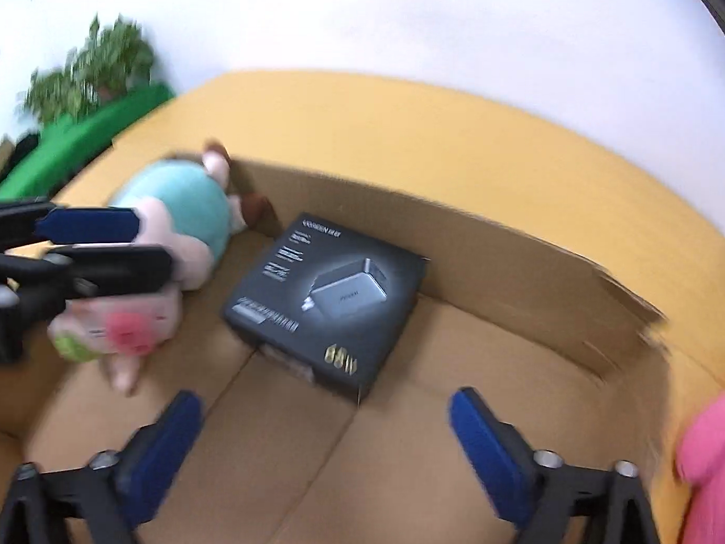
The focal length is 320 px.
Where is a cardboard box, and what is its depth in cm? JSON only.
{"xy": [328, 298], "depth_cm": 19.2}
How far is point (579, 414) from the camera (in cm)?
16.1
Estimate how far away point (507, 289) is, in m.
0.190
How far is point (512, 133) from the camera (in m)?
0.372
